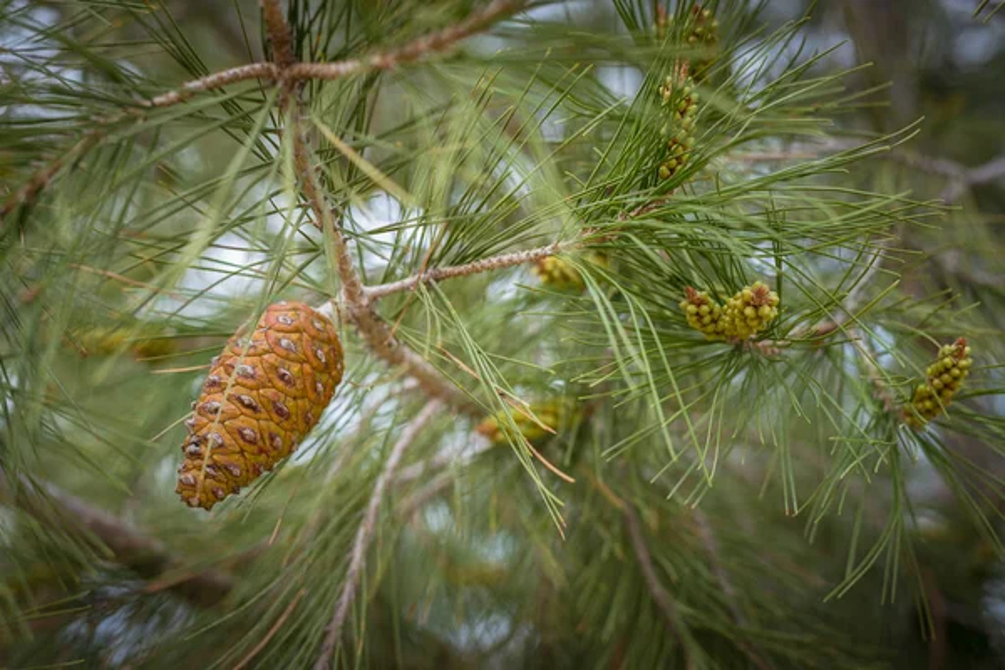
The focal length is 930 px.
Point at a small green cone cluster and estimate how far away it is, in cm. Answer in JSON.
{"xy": [677, 121], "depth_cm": 32.8}
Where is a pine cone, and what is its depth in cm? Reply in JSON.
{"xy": [258, 402], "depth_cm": 31.5}
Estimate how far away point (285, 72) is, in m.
0.296
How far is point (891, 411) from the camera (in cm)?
36.8
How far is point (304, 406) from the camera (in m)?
0.325
